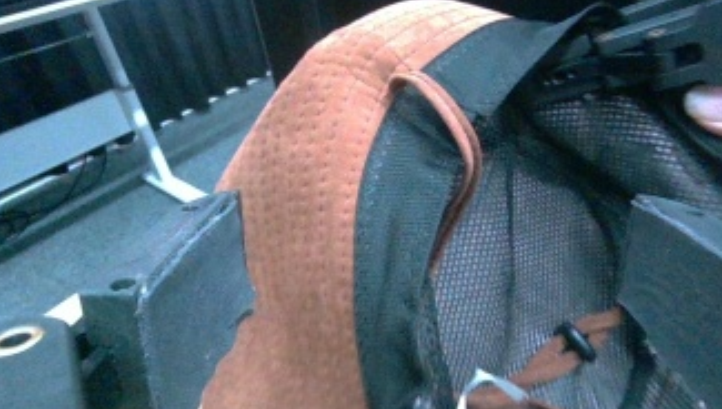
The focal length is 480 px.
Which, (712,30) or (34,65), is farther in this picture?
(34,65)

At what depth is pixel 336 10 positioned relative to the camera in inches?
54.38

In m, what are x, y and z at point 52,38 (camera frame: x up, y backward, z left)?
(0.564, -1.696, 1.048)

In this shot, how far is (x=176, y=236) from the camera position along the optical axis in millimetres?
82

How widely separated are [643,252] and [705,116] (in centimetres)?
10.3

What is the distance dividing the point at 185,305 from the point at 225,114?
2.36 metres

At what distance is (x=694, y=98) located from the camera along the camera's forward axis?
0.16 m

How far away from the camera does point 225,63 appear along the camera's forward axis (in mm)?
2387

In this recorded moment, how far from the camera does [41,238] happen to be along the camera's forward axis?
1686 mm

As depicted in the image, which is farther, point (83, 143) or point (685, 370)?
point (83, 143)

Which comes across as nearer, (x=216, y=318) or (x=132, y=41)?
(x=216, y=318)

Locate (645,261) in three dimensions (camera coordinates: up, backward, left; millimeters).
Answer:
(-11, -90, -55)

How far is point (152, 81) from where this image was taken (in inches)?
85.17

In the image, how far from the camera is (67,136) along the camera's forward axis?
1.57 m

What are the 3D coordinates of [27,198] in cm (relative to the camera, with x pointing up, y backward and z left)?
(2.1, -188.3, 125.3)

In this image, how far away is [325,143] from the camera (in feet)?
0.52

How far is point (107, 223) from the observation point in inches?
67.26

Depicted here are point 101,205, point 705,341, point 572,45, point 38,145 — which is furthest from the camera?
point 101,205

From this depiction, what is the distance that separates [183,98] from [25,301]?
116.1 centimetres

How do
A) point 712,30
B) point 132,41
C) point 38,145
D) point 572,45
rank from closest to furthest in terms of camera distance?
point 712,30 → point 572,45 → point 38,145 → point 132,41

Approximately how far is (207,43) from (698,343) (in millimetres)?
2459

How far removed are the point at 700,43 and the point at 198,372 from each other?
17.4 centimetres

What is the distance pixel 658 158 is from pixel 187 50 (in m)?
2.34
